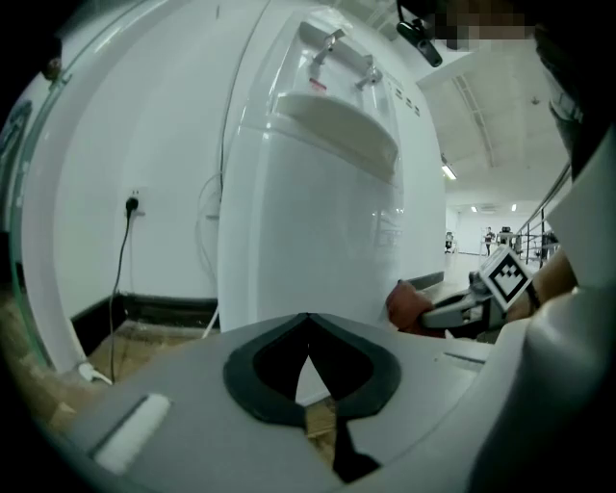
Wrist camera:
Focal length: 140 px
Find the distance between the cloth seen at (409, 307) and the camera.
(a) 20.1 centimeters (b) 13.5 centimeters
(a)

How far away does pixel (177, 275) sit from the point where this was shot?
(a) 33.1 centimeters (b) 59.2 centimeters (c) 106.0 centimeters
(a)

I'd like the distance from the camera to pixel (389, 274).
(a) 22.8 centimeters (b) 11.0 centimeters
(a)

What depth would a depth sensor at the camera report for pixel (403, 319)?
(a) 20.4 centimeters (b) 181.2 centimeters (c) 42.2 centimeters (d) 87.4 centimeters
(a)

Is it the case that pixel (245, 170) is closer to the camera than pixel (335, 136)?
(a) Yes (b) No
(a)

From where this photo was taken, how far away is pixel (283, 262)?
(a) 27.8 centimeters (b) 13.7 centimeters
(b)

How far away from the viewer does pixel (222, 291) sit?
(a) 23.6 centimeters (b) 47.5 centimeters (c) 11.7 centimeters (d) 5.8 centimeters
(c)

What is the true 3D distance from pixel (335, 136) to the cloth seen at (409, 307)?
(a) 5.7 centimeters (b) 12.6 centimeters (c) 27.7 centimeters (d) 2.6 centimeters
(c)

